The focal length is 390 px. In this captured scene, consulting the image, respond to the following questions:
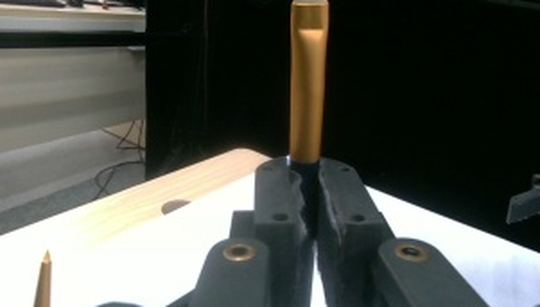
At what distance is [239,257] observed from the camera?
0.220 feet

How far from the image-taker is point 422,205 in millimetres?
1261

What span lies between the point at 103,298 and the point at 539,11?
1.143m

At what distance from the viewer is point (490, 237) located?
1.754 ft

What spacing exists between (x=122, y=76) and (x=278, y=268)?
1854 mm

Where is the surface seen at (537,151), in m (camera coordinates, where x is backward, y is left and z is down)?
(-1.043, -0.716, -0.004)

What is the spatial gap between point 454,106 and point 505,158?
0.199 meters

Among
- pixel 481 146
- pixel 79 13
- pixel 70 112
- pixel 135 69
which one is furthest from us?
pixel 135 69

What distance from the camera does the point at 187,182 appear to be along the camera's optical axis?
57.9cm

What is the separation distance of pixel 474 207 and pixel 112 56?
150.9 cm

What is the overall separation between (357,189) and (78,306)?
0.307 meters

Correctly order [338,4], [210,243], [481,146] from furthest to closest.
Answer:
[338,4]
[481,146]
[210,243]

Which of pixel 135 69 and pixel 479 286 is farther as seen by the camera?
pixel 135 69

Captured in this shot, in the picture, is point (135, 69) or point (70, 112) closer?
point (70, 112)

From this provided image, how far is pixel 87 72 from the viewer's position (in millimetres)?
1605

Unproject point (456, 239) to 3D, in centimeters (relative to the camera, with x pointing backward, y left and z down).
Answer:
(-51.7, -24.9, 11.6)

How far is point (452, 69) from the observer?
1122 mm

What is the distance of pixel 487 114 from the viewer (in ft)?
3.591

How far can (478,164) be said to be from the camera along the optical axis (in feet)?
3.714

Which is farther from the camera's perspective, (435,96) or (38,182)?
(38,182)

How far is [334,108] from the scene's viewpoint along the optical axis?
1.371m

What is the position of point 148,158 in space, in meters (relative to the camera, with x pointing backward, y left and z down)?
(-1.508, 0.475, 0.022)

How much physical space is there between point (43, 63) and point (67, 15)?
7.91 inches
